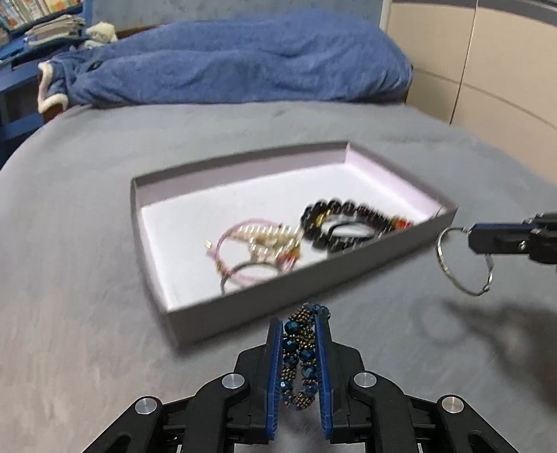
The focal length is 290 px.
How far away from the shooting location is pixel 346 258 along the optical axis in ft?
0.63

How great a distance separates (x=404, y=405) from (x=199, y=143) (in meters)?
0.48

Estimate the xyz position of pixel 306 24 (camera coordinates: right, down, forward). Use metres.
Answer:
(0.098, -0.881, 1.010)

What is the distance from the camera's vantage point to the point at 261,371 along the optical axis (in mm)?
82

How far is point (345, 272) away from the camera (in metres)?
0.20

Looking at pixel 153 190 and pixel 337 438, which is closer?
pixel 337 438

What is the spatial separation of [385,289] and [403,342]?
0.166ft

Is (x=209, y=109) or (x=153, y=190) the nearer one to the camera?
(x=153, y=190)

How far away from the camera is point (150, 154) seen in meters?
0.42

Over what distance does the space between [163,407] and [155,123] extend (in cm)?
64.7

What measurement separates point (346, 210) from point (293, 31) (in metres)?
1.07

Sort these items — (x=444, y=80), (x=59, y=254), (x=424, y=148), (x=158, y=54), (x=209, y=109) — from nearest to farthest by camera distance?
(x=59, y=254) < (x=424, y=148) < (x=209, y=109) < (x=158, y=54) < (x=444, y=80)

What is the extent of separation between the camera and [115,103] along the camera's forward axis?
77.2 centimetres

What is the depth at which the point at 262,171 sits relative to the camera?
13.64 inches

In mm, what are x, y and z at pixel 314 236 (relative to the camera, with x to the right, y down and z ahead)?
(31, 9, 245)

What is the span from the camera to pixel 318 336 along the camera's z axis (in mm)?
99

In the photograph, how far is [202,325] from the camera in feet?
0.51

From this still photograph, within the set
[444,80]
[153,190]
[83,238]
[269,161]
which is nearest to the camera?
[83,238]

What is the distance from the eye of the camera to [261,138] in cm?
49.9

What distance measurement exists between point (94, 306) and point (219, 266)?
10.5 centimetres

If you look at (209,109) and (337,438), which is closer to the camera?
(337,438)

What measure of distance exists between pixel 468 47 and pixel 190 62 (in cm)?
142.2

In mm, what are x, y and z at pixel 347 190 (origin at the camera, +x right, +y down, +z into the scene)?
(83, -44, 336)
